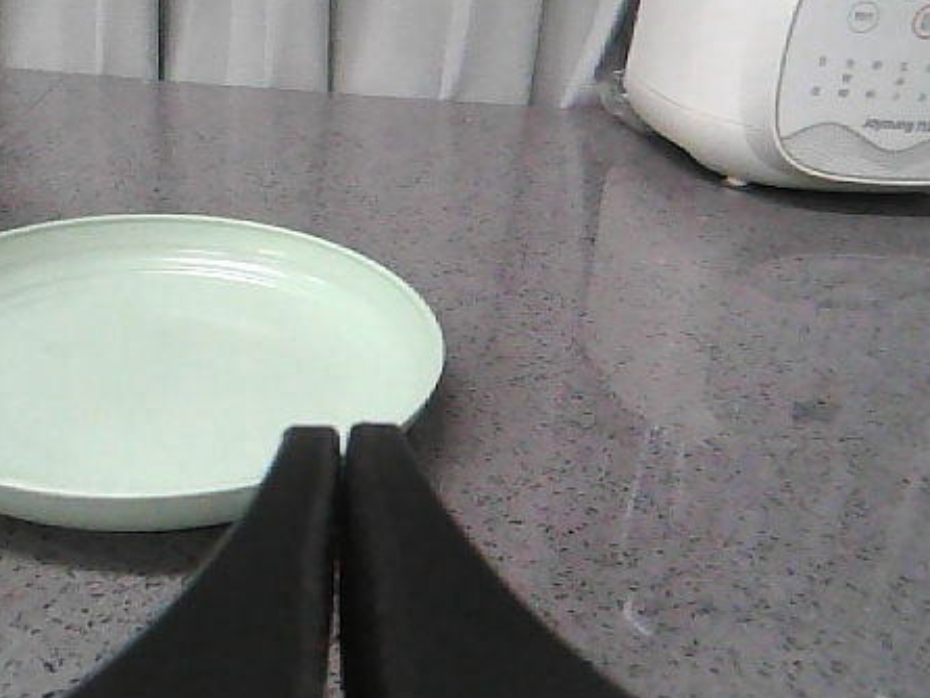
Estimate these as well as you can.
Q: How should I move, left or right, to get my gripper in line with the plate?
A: The plate? left.
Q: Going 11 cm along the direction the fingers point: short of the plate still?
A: yes
